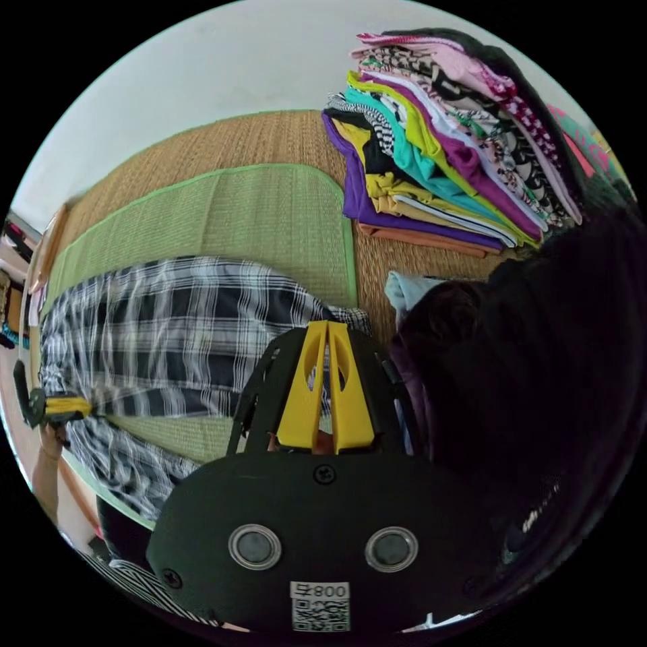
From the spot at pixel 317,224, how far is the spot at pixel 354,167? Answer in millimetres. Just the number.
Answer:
104
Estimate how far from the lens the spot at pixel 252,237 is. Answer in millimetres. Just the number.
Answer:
246
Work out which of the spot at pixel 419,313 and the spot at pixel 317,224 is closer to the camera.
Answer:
spot at pixel 419,313
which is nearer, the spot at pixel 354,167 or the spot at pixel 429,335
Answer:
spot at pixel 429,335
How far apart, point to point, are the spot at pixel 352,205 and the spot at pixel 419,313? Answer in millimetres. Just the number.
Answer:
180
